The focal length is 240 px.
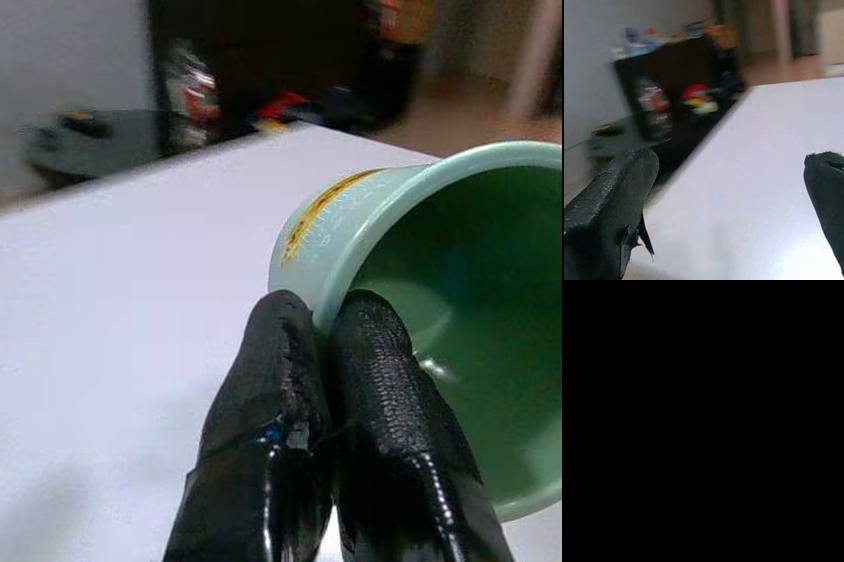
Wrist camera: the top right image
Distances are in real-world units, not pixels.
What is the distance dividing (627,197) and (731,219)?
0.247m

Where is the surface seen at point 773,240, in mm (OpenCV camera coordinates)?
(77, 111, 259)

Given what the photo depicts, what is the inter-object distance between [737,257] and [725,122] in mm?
370

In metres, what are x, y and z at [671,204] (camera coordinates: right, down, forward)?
(-0.048, 0.095, 0.351)

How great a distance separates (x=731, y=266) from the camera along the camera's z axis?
24.0cm

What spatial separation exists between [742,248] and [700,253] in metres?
0.046

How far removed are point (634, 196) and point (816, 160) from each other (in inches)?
2.63

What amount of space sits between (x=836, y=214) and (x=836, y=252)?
13 millimetres

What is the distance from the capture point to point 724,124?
565 millimetres

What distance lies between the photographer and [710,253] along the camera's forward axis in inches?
10.16

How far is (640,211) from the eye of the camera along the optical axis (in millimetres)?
84

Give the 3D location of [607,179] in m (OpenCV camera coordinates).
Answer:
(-0.029, 0.012, 0.070)

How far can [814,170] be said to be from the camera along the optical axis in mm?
90

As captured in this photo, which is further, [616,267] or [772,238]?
[772,238]

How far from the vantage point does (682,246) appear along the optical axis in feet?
0.900

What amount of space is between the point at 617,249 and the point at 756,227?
9.49 inches

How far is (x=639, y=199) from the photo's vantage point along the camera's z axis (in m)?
0.081

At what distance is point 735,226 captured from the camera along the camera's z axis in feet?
0.942

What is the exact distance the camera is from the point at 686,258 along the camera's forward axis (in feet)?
0.847

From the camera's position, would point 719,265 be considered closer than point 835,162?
No
